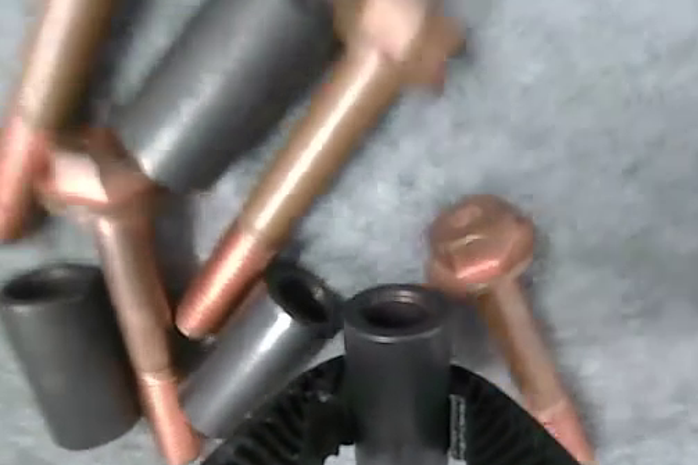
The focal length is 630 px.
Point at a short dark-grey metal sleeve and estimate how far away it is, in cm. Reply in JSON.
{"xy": [57, 313], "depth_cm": 11.2}
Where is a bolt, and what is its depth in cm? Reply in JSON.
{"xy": [482, 236], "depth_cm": 11.0}
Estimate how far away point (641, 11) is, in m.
0.10
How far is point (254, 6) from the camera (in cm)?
9.2
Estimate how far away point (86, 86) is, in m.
0.10
